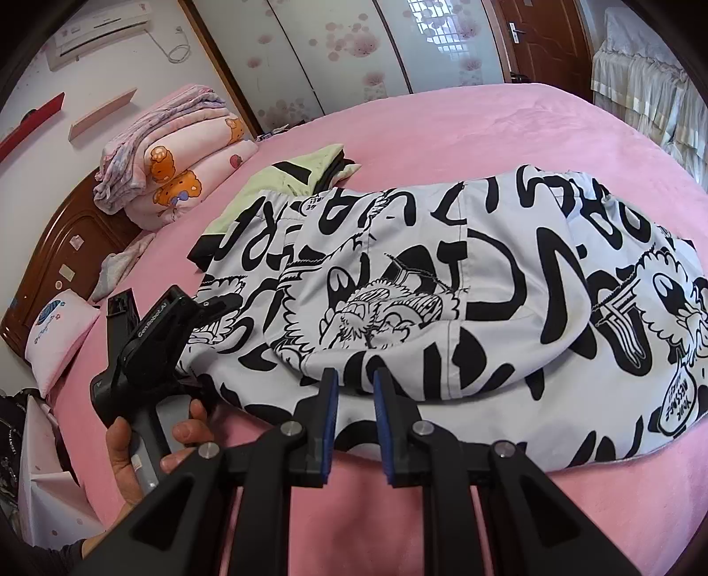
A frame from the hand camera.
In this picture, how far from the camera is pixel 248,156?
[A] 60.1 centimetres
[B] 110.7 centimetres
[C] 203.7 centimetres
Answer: B
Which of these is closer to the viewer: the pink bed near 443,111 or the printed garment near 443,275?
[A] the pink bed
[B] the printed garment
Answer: B
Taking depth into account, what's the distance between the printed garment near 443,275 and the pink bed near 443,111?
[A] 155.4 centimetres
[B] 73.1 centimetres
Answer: B
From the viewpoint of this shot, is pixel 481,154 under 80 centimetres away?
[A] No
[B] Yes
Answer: B
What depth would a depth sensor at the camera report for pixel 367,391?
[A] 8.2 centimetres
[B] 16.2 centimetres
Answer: B
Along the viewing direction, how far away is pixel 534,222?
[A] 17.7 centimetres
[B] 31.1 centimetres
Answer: A
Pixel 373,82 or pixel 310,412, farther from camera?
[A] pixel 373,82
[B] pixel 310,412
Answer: A
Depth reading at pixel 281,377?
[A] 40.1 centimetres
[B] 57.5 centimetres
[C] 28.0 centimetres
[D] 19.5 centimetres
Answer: D
